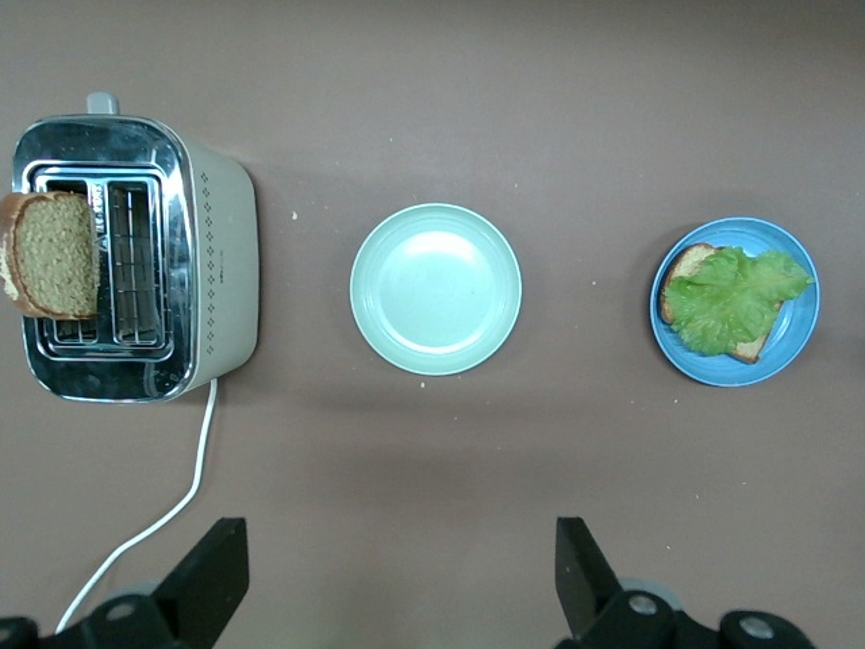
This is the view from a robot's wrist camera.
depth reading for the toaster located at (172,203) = 443 mm.
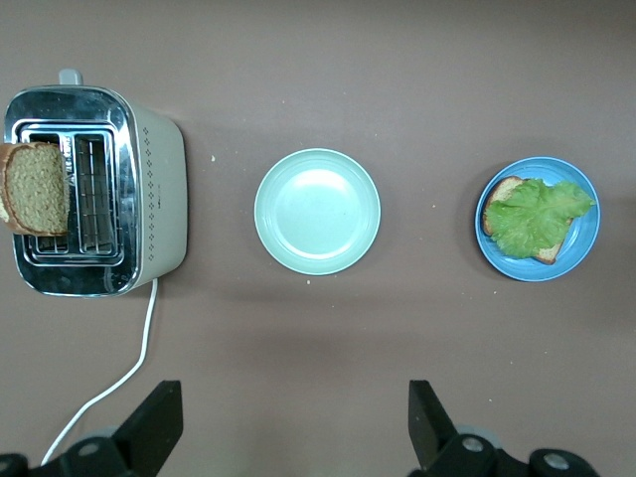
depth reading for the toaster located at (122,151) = 444 mm.
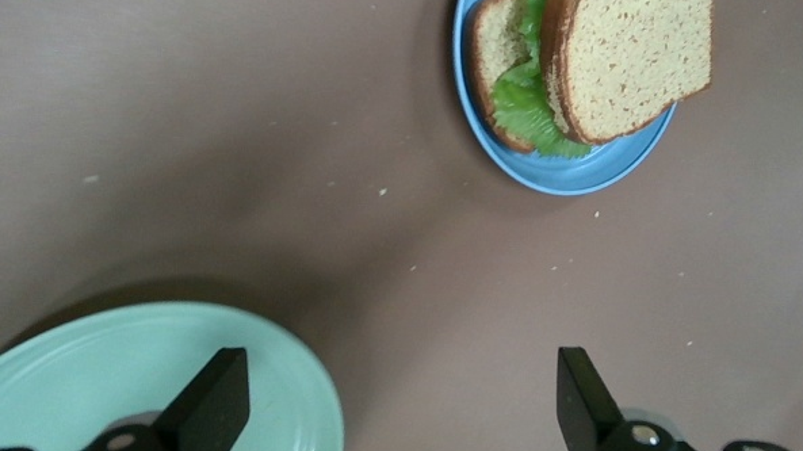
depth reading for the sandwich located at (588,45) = 286 mm.
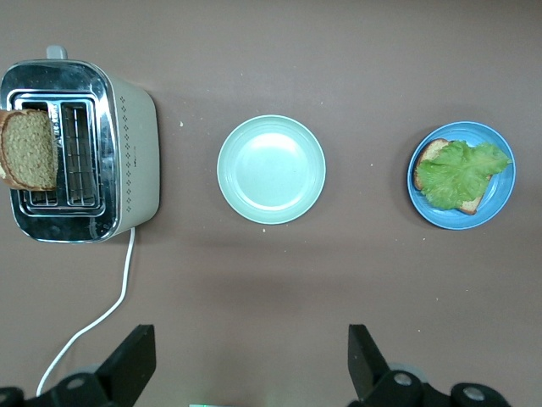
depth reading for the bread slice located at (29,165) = 429 mm.
